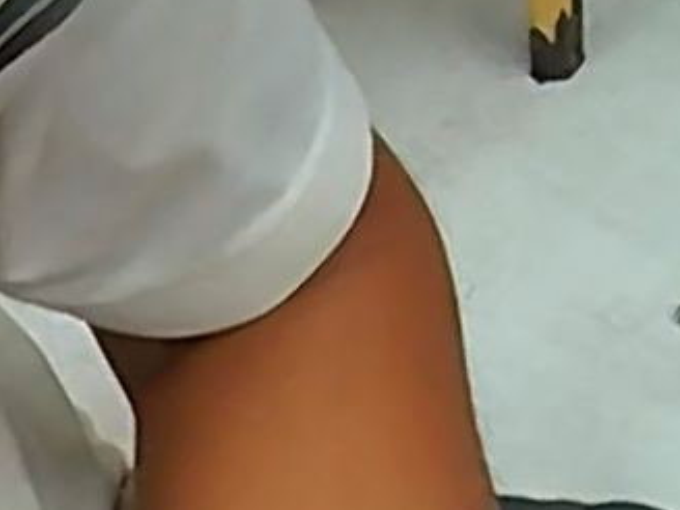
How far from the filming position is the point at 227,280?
0.300 m

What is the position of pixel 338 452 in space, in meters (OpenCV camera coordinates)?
(0.000, 0.042, 0.289)

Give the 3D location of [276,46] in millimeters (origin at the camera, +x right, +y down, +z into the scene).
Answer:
(-14, -46, 299)

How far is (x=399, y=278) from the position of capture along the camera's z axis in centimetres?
33.3

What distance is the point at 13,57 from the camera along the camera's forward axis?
0.240m

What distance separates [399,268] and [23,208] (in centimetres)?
10.1

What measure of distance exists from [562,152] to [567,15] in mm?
83

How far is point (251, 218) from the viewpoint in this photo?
29.6 cm

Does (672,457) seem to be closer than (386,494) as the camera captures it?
No

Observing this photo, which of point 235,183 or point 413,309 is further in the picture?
point 413,309

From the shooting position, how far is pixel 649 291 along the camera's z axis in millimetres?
707

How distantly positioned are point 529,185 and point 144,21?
570 mm

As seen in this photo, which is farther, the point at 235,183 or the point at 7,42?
the point at 235,183

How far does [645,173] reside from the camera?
31.01 inches

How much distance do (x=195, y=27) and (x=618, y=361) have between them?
0.452 metres

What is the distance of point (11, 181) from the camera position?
0.265 meters

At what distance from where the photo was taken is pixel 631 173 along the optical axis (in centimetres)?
79.6

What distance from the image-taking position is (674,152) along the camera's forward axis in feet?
2.620

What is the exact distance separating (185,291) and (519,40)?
575mm

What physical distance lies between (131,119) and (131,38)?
0.019 m

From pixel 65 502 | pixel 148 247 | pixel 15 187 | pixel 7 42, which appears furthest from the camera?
pixel 65 502

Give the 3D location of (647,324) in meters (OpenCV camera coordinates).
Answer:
(0.158, 0.036, 0.692)

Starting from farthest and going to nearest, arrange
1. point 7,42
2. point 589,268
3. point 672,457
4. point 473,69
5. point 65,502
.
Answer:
point 473,69 > point 589,268 > point 672,457 > point 65,502 > point 7,42
